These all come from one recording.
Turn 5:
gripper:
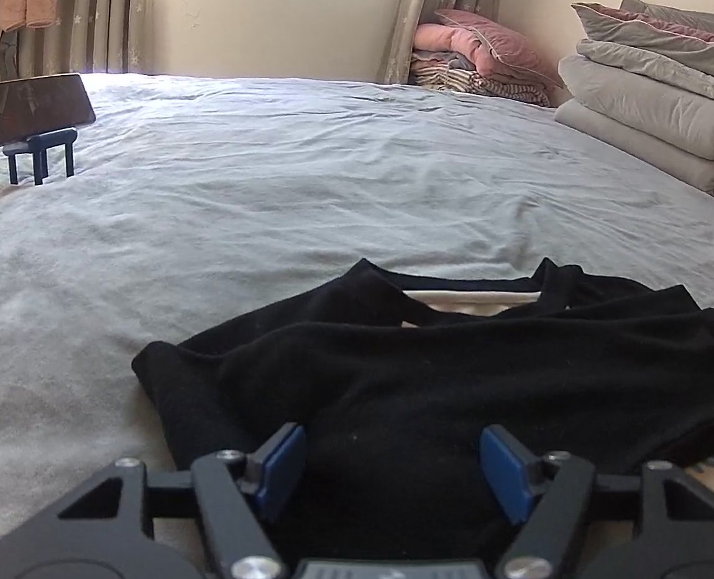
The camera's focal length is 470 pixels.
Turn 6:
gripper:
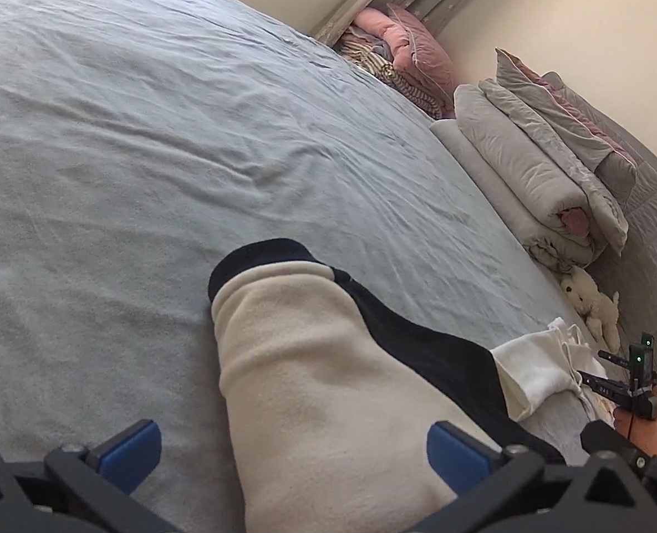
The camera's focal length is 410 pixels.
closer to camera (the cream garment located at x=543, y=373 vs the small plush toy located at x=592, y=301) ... cream garment
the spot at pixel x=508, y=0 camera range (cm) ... 201.8
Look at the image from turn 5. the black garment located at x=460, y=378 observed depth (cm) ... 20.1
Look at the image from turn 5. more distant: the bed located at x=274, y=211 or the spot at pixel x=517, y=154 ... spot at pixel x=517, y=154
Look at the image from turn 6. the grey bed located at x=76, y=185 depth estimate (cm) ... 20.8
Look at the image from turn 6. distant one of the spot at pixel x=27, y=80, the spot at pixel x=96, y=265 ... spot at pixel x=27, y=80
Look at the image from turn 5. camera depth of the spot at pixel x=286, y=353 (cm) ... 18.8
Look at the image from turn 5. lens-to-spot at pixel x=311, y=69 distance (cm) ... 220.9
